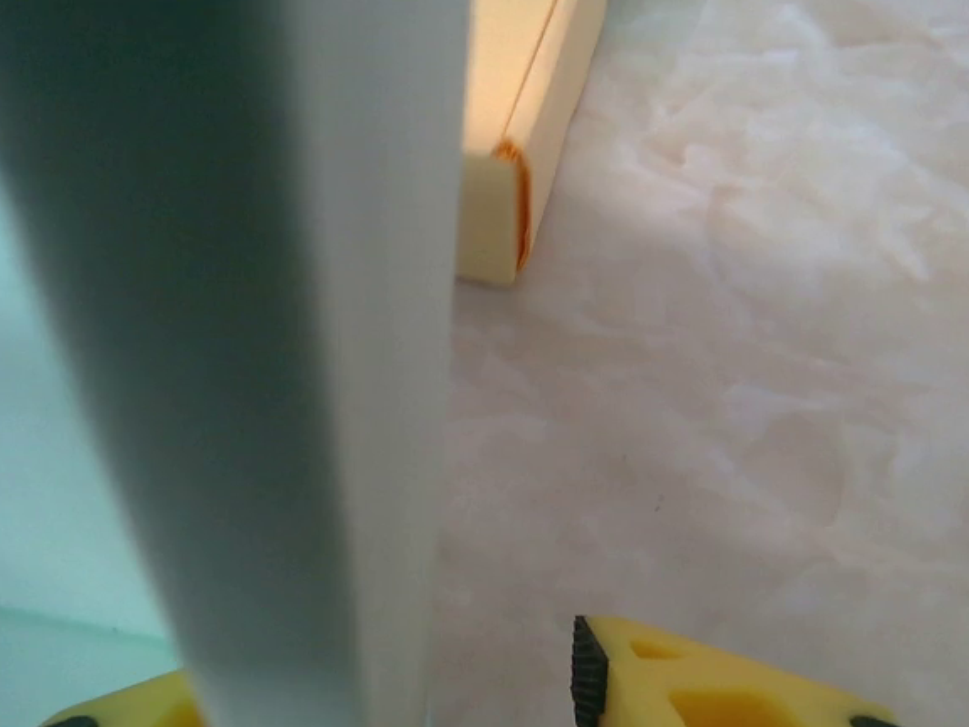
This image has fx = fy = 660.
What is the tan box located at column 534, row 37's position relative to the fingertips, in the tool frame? The end effector reaches the tan box with its fingertips after moving 1cm right, 8cm up and 10cm forward.
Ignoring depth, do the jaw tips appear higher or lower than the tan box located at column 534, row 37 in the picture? In the picture, the jaw tips appear lower than the tan box located at column 534, row 37.
